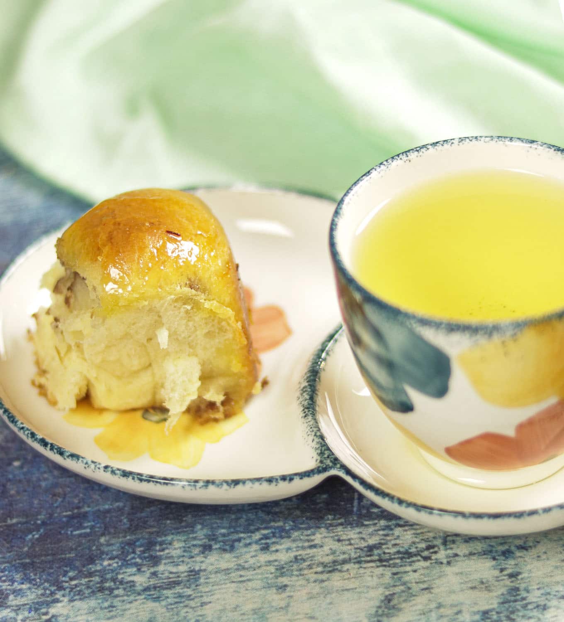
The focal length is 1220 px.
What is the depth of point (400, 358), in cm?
29.2
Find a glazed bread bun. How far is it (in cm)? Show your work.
Pixel: (146, 312)
Edges: (116, 196), (174, 421)
Size in the image = sqrt((174 - 116)**2 + (421 - 196)**2) = 232 px
Physical size ~ 6.8 cm
Depth = focal length * physical size / size in the image = 1220 * 6.8 / 232 = 35.8 cm
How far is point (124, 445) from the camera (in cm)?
35.5
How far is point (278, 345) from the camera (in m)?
0.389
